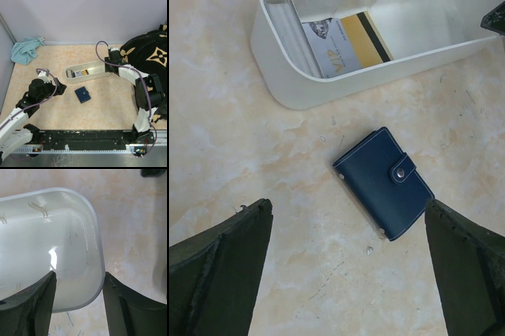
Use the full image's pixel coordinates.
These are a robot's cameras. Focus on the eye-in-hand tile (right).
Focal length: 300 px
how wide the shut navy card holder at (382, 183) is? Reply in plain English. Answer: From the image, the width of the shut navy card holder at (382, 183) is estimated at 0.106m.
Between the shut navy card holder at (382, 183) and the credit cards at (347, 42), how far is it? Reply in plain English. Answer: The credit cards at (347, 42) and the shut navy card holder at (382, 183) sit about 0.170m from each other.
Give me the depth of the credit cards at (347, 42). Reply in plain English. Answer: The credit cards at (347, 42) lies at roughly 0.353m from the camera.
